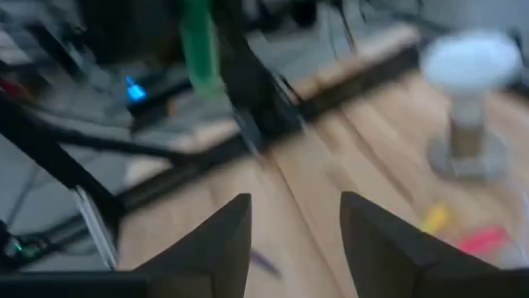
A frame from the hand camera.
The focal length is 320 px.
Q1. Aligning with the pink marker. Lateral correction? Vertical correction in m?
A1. right by 0.245 / down by 0.165

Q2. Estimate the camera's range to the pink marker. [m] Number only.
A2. 0.363

